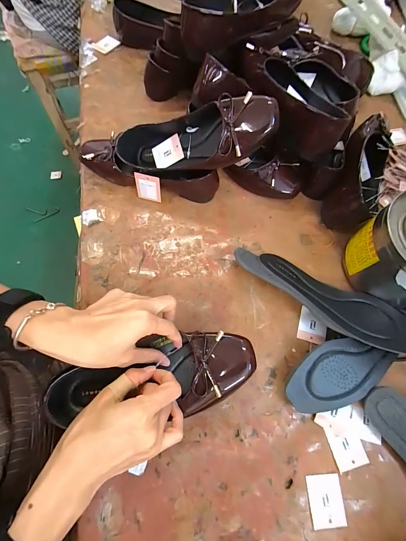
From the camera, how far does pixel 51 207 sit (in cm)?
121.3

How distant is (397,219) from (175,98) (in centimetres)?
43.9

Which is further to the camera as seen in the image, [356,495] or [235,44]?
[235,44]

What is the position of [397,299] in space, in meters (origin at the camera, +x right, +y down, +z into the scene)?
(0.275, 0.042, 0.373)

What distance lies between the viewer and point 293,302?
0.393 metres

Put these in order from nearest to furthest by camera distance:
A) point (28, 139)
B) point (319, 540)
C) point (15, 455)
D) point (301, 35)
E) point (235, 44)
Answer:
1. point (15, 455)
2. point (319, 540)
3. point (235, 44)
4. point (301, 35)
5. point (28, 139)

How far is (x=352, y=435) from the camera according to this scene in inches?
13.21

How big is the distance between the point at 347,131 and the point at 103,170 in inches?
16.38

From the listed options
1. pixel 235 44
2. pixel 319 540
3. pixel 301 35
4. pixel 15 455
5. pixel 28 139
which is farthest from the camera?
pixel 28 139

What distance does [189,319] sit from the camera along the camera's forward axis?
37.8 centimetres

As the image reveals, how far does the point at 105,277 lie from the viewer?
0.392 m

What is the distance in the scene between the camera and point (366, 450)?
0.330 metres

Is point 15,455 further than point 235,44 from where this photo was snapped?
No

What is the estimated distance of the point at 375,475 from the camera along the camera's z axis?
12.63 inches

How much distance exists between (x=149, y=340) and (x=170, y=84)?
1.512 ft

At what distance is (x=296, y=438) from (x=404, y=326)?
8.02 inches

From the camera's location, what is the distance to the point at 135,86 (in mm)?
536

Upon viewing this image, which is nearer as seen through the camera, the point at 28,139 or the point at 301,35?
the point at 301,35

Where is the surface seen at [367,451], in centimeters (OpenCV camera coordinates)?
(20.6, 22.7, 33.0)

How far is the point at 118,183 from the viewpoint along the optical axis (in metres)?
0.445

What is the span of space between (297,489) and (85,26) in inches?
36.60

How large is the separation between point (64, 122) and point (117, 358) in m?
1.142

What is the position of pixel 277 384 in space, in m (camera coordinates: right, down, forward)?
(0.100, 0.154, 0.354)
